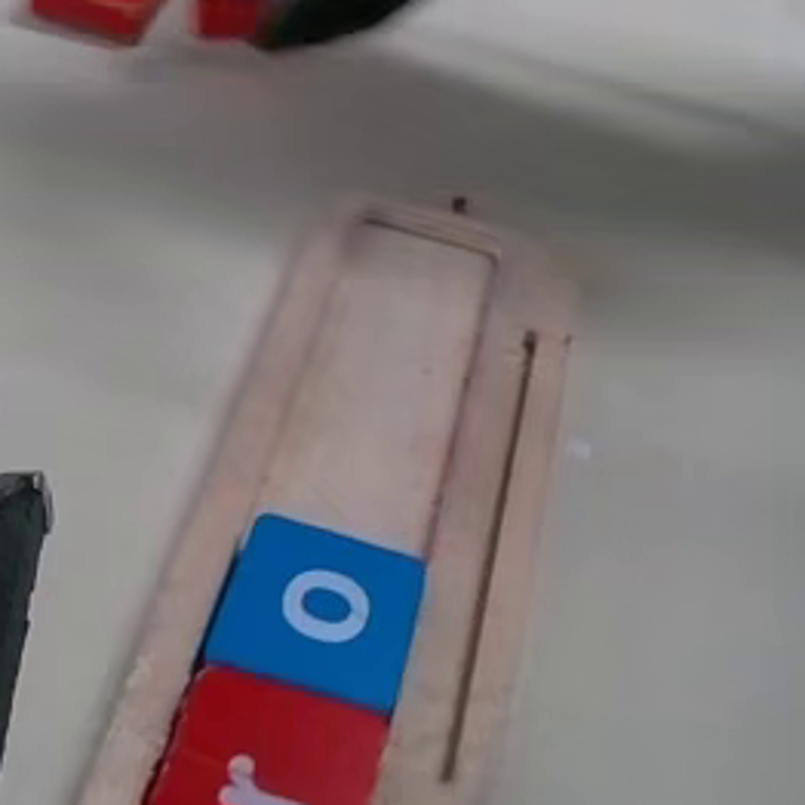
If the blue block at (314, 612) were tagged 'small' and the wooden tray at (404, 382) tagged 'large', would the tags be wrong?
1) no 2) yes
1) no
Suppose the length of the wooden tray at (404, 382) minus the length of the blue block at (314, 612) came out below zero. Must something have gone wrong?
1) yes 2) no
1) yes
